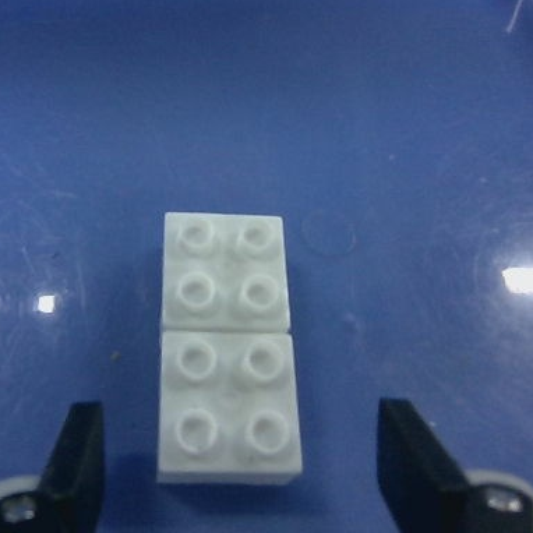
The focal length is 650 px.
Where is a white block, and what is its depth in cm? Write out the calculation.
Pixel: (230, 424)
Opposite edges: (229, 481), (232, 334)
Apparent size = √((232 − 229)² + (481 − 334)²) = 147 px
True size ≈ 3.3 cm
Depth = focal length × true size ÷ apparent size = 650 × 3.3 ÷ 147 = 14.6 cm
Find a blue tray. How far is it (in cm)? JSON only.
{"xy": [381, 59], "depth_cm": 23.6}
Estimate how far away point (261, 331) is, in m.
0.16
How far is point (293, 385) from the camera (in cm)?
15.4
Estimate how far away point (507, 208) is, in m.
0.21
